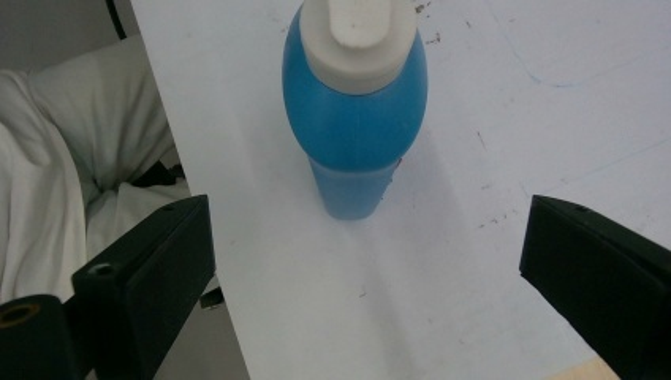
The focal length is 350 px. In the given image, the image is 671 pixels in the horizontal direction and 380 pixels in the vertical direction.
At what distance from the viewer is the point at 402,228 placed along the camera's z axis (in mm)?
272

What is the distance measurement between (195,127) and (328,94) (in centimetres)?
22.0

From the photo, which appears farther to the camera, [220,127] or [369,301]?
[220,127]

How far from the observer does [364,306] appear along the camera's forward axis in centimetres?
26.2

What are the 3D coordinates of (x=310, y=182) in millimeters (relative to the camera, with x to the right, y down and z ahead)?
(-19, -5, 281)

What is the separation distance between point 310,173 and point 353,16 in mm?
201

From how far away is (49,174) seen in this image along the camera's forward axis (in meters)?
0.374

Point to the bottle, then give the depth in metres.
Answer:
[355,119], 0.111 metres

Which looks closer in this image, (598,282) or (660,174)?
(598,282)

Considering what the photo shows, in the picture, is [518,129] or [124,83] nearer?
[518,129]

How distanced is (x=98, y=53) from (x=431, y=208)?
47.4cm

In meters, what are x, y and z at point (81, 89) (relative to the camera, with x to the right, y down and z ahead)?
(-0.320, -0.126, 0.431)

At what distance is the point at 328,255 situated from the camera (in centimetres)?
27.0

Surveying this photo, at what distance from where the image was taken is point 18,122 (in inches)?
15.07

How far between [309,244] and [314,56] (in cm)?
19.5

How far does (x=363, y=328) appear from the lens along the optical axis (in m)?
0.259

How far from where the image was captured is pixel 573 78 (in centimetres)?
29.3

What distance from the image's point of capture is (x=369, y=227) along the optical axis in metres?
0.273
